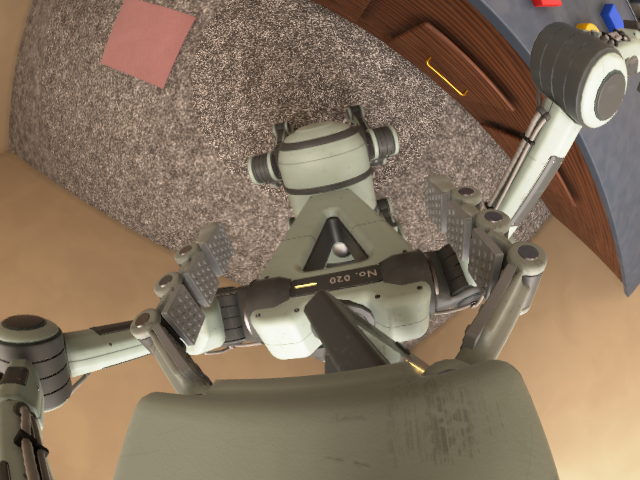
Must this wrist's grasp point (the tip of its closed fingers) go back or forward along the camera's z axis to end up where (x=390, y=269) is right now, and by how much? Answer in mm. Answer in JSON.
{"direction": "forward", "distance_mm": 243}

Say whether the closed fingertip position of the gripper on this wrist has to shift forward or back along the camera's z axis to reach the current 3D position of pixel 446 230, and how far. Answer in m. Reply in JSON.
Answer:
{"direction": "back", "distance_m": 0.023}

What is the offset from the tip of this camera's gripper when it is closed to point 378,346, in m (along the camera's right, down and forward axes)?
(0.044, 0.097, 0.046)

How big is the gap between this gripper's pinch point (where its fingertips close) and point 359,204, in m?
0.468

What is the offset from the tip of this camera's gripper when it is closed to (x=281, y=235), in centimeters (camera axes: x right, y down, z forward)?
(-22.2, -1.2, 138.9)

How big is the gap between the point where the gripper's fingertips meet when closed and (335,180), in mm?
562

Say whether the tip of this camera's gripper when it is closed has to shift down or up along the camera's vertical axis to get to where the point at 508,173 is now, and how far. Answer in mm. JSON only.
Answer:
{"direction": "up", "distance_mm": 60}

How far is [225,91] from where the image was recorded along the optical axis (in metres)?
1.093

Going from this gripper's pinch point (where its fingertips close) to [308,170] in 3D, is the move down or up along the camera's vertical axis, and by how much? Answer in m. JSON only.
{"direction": "up", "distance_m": 0.165}

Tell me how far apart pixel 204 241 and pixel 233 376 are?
1.356m

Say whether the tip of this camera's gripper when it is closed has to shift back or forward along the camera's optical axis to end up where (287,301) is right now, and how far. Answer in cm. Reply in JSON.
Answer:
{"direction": "forward", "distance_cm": 25.2}

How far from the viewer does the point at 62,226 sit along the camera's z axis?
3.731 ft

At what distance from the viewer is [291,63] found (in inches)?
40.70

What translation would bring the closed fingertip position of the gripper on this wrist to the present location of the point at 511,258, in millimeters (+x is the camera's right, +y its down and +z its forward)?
(60, 20, -78)

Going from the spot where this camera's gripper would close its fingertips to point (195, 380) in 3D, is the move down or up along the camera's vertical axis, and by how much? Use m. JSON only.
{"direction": "down", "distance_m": 0.057}

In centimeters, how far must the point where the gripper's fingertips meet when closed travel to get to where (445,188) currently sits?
6.7

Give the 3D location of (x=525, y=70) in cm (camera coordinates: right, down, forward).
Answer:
(45.1, -37.2, 38.6)

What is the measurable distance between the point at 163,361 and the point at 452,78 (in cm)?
100.5

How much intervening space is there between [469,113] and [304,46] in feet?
2.872

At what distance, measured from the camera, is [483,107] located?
0.846 metres
